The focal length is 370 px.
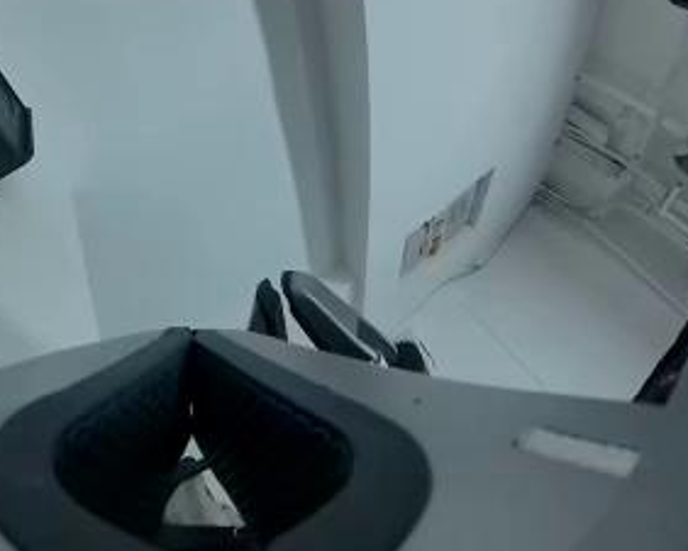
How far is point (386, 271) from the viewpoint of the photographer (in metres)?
1.62

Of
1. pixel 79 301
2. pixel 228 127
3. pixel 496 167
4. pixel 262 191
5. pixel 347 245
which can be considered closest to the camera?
pixel 79 301

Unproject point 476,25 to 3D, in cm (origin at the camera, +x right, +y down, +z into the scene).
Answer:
(42.5, -64.3, 93.0)

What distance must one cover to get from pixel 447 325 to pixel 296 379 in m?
2.47

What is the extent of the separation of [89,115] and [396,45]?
686mm

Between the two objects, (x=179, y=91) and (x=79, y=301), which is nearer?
(x=79, y=301)

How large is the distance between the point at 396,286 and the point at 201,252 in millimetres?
1045

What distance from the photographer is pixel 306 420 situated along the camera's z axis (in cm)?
8.2

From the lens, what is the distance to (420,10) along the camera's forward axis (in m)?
0.73

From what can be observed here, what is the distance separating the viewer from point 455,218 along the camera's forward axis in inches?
70.55

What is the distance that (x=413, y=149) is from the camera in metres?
1.09

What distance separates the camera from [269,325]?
0.26 m

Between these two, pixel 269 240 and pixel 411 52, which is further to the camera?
pixel 269 240

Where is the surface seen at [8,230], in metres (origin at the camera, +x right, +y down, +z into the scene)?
(-0.390, -0.029, 0.319)

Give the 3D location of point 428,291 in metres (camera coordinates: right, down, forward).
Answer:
(0.482, 0.096, 2.322)

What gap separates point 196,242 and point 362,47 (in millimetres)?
675

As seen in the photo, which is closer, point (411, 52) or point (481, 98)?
point (411, 52)

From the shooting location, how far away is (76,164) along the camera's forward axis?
588 mm

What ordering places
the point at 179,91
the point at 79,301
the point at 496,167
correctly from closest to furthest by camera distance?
the point at 79,301
the point at 179,91
the point at 496,167

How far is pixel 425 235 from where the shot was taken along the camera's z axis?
5.492 feet

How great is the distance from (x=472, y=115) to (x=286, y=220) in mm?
718

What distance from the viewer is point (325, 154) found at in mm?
1095

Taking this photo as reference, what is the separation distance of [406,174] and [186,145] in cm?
68.3
